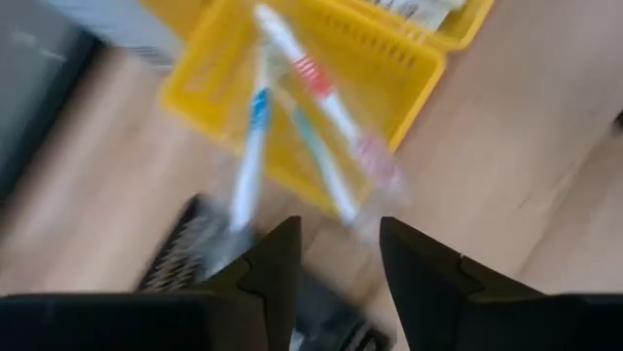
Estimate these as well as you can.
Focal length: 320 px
Euclidean distance, fingertips → the toothbrush located at 245,199? I need it in inches. Round it. Leave out the unit. -> 3
Please give the horizontal and the vertical move that line up the jaws with the small yellow slotted plastic bin located at 385,69. I need it in inches. Round it. -> right by 1, up by 2
